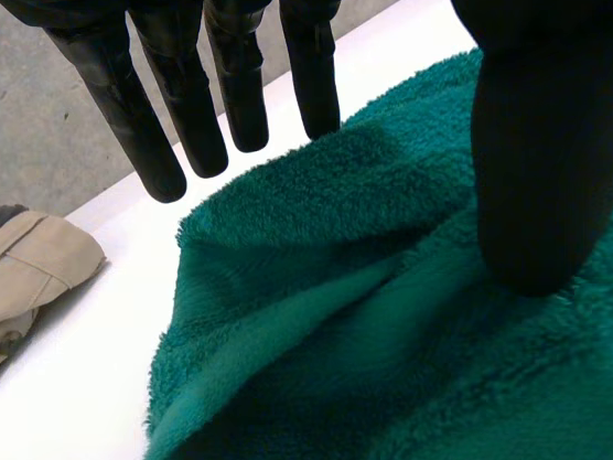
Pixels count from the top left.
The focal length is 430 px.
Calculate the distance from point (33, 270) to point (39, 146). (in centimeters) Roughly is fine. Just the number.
34
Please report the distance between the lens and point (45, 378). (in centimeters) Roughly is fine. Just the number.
23
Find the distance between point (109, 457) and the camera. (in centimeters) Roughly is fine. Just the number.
16
